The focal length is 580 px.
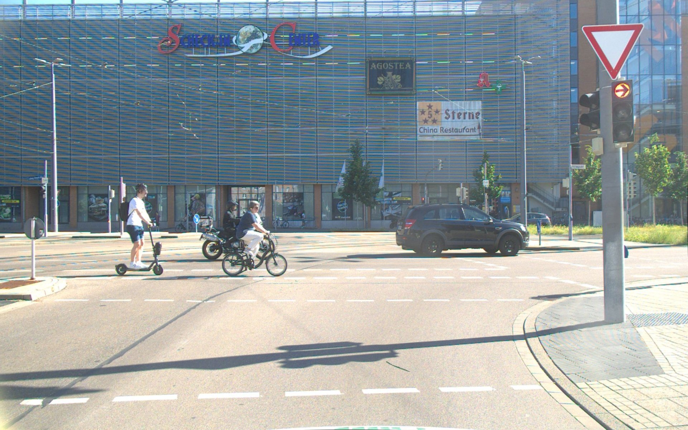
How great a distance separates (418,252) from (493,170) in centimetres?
4541

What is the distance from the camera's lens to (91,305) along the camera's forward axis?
29.9 ft

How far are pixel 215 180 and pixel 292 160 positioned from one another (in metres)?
8.61

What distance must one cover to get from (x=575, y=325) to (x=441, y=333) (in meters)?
1.90

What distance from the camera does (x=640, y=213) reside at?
64341mm

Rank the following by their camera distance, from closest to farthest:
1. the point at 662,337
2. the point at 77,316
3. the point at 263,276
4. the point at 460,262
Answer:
1. the point at 662,337
2. the point at 77,316
3. the point at 263,276
4. the point at 460,262

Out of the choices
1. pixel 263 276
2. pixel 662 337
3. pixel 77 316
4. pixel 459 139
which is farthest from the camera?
pixel 459 139

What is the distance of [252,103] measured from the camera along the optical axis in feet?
206

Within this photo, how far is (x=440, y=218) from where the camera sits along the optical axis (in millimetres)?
20900

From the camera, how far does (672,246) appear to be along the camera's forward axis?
22.9 meters

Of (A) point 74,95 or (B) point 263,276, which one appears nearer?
(B) point 263,276

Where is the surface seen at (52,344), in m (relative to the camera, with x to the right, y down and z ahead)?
(-3.37, 1.44, 6.56)

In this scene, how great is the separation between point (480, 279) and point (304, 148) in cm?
5078

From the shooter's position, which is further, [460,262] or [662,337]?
[460,262]

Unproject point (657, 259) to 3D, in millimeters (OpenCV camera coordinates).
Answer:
(9453, 1404, 17744)

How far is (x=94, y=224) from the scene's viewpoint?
209 feet

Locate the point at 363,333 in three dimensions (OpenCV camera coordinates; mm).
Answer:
(179, 1504, 7521)

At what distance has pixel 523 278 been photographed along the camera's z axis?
43.8 feet

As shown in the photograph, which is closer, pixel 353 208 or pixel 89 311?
pixel 89 311

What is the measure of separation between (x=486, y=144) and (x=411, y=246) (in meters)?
45.4

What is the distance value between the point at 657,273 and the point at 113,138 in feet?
195

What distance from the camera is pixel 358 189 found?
5388 centimetres

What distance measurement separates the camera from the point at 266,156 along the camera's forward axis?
62734mm
